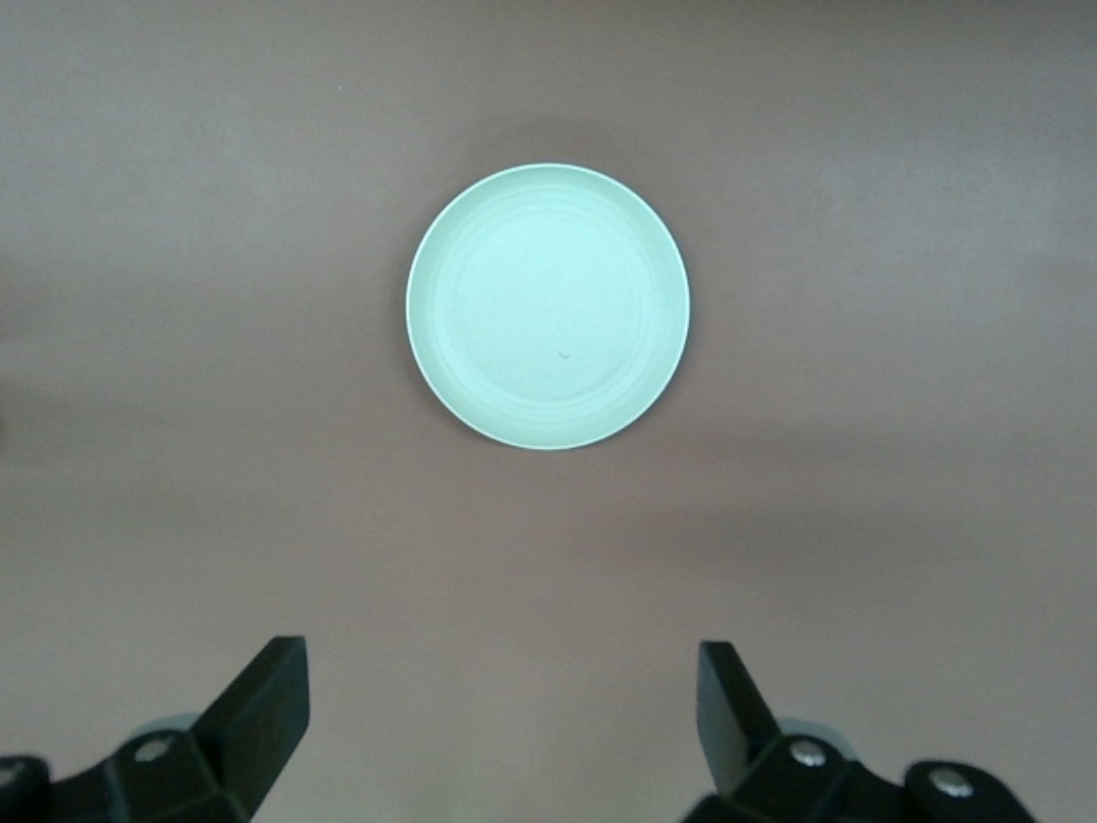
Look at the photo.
Q: Give me the width of the plate, please.
A: approx. 22.6 centimeters
